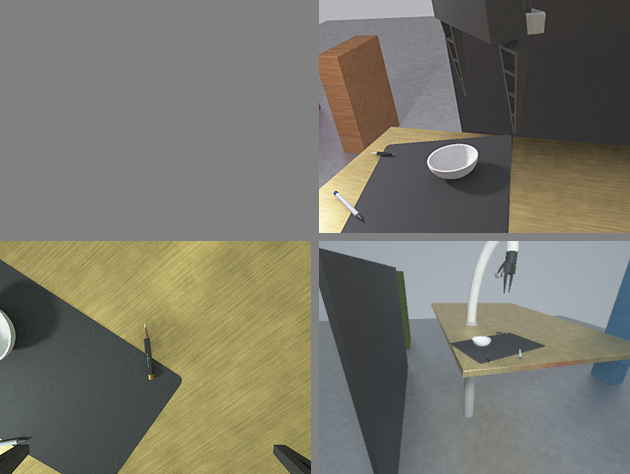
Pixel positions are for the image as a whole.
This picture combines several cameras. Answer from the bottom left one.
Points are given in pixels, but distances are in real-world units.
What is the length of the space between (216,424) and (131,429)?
151 millimetres

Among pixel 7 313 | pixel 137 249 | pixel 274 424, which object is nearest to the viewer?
pixel 137 249

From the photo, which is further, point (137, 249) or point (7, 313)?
point (7, 313)

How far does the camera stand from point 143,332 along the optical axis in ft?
1.047

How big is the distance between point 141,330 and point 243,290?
0.172m

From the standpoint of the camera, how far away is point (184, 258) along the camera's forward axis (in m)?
0.298

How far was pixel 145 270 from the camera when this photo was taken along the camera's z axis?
0.303 meters

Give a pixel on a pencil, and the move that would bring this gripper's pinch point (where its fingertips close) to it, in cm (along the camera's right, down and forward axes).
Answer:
[148,354], offset (-1.0, -4.5, 22.8)

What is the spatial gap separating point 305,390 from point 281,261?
215mm

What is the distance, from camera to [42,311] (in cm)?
31.6

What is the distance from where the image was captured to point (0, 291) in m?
0.312

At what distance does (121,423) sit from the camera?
345mm

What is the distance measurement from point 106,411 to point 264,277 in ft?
1.117

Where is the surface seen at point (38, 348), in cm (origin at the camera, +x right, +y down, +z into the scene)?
(-19.7, -1.5, 32.7)

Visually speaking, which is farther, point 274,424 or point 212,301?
point 274,424

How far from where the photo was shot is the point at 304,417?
0.336 meters

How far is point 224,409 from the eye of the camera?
33.8cm

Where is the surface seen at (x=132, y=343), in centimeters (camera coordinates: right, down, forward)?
(-3.8, -2.4, 32.2)
